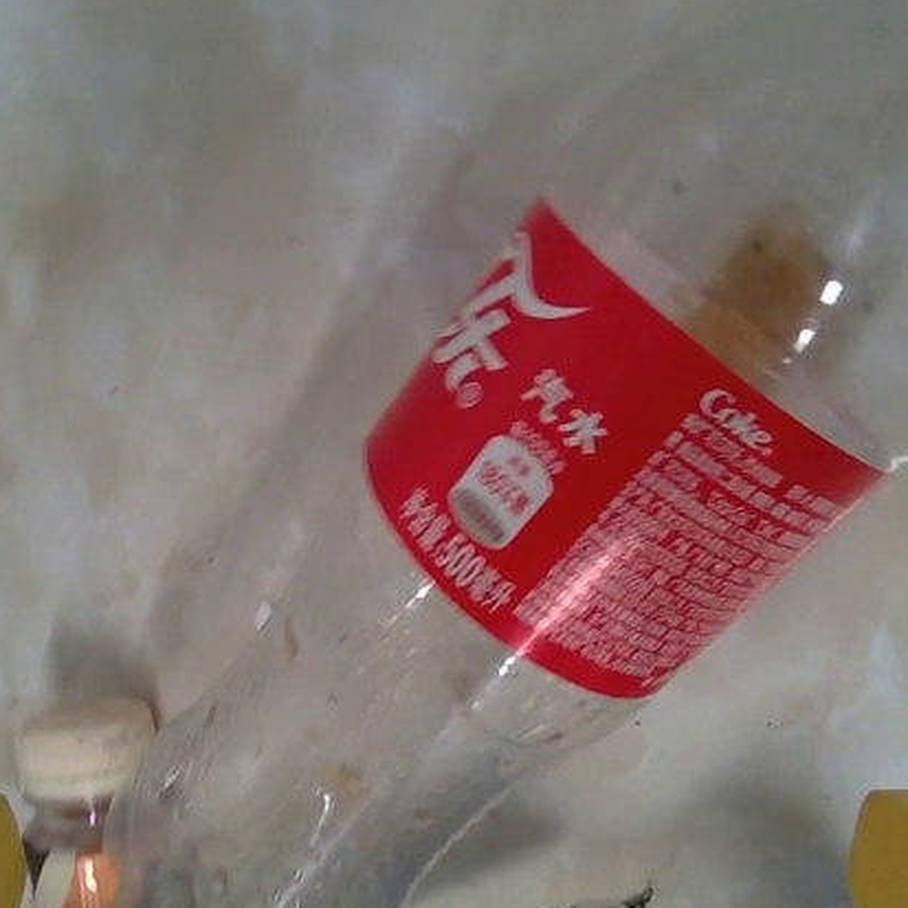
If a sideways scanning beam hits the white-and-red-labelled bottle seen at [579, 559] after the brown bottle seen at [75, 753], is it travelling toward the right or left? Right
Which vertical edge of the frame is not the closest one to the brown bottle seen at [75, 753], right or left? Right
